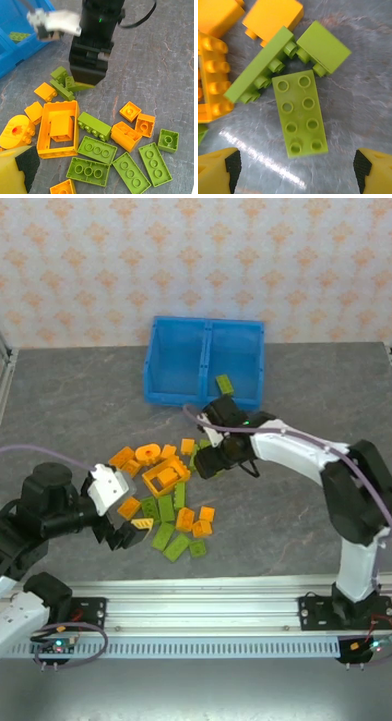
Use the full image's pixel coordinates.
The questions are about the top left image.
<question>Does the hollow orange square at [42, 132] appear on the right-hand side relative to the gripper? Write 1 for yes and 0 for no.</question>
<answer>0</answer>
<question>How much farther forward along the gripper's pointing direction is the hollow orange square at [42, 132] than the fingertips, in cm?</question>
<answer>~16.9 centimetres</answer>
